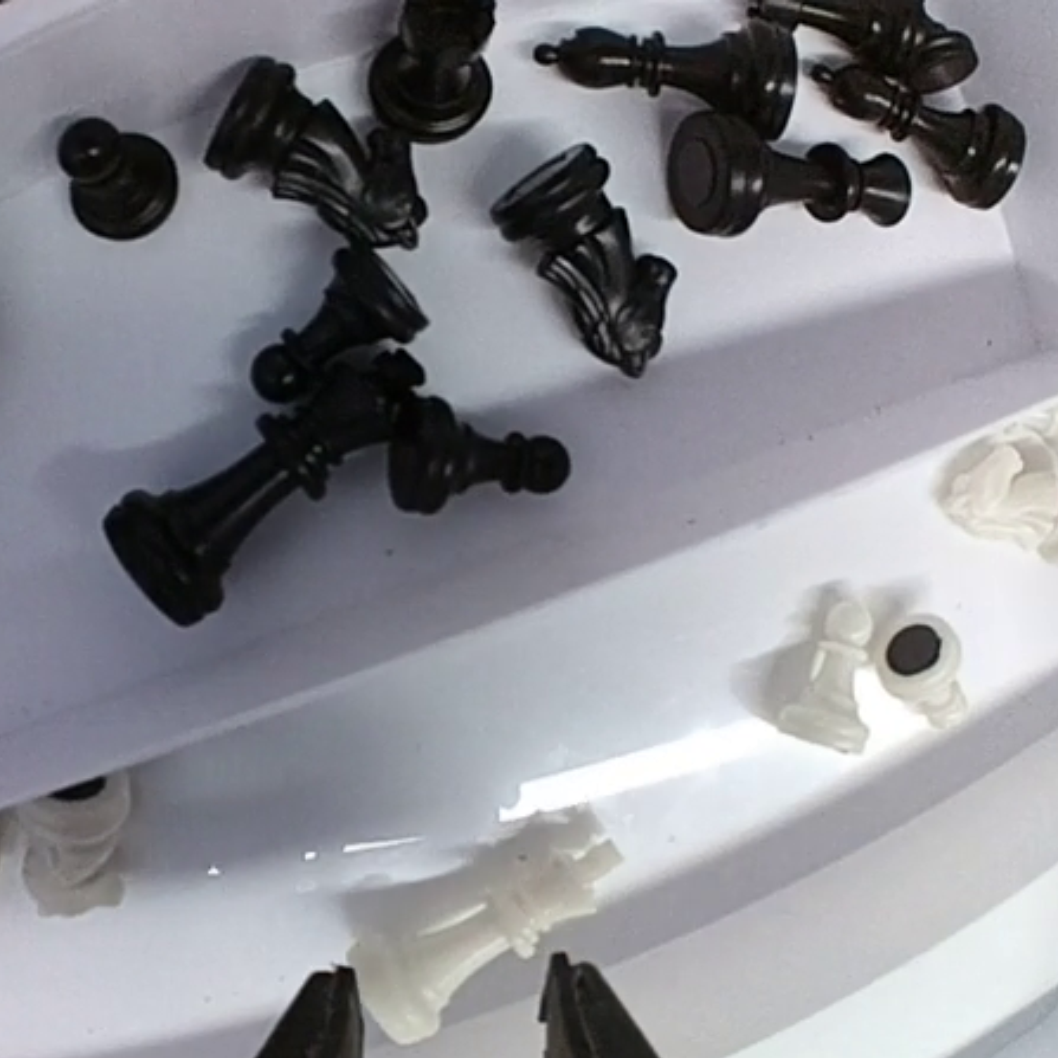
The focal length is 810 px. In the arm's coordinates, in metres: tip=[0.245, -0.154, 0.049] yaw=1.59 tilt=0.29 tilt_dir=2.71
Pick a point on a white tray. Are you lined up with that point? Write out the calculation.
White tray: pixel (924, 936)
Where the gripper would land: (425, 872)
Error right in the picture ≈ 0.081 m
Error up in the picture ≈ -0.011 m
Picture right, in the arm's axes = (cos(yaw), sin(yaw)) = (cos(1.59), sin(1.59)) = (-0.019, 1.000)
Picture up, in the arm's axes = (-sin(yaw), cos(yaw)) = (-1.000, -0.019)
Move = error right × picture right + error up × picture up = 0.081 × (-0.019, 1.000) + (-0.011) × (-1.000, -0.019) = (0.009, 0.081) m
Target = tip + move = (0.245, -0.154) + (0.009, 0.081) = (0.254, -0.073) m
Length of the move = √(0.009² + 0.081²) = 0.081 m
Lined up (within 0.02 m)? 0.081 ≥ 0.02, so no
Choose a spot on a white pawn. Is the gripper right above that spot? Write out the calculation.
White pawn: pixel (824, 715)
Where the gripper would land: (425, 872)
Error right in the picture ≈ 0.066 m
Error up in the picture ≈ 0.024 m
Picture right, in the arm's axes = (cos(yaw), sin(yaw)) = (cos(1.59), sin(1.59)) = (-0.019, 1.000)
Picture up, in the arm's axes = (-sin(yaw), cos(yaw)) = (-1.000, -0.019)
Move = error right × picture right + error up × picture up = 0.066 × (-0.019, 1.000) + 0.024 × (-1.000, -0.019) = (-0.025, 0.066) m
Target = tip + move = (0.245, -0.154) + (-0.025, 0.066) = (0.220, -0.088) m
Length of the move = √((-0.025)² + 0.066²) = 0.071 m
Lined up (within 0.02 m)? 0.071 ≥ 0.02, so no
